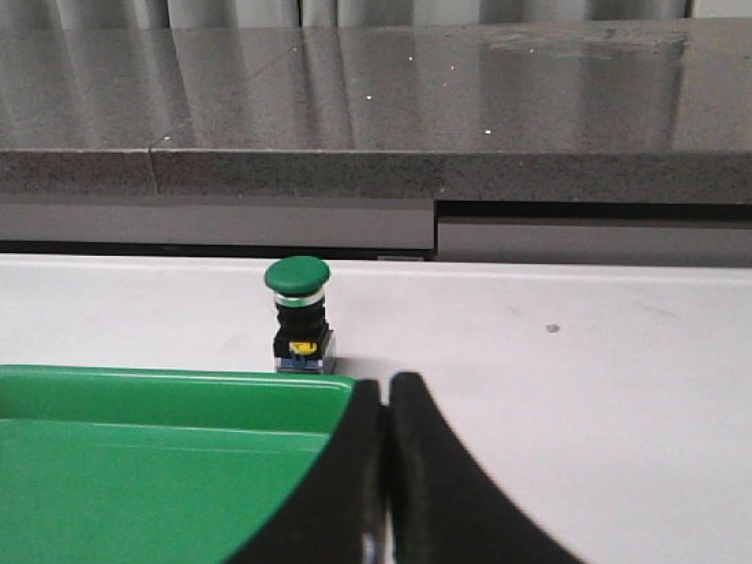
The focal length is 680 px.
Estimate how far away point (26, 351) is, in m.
0.467
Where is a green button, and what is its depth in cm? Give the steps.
Location: (295, 275)
Edges: (265, 275), (329, 275)
Span in pixels = 329 − 265 = 64 px
Real span ≈ 3.7 cm
Distance = focal length × real span / span in pixels = 680 × 3.7 / 64 = 39.3 cm
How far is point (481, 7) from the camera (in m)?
1.050
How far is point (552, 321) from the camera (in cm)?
47.5
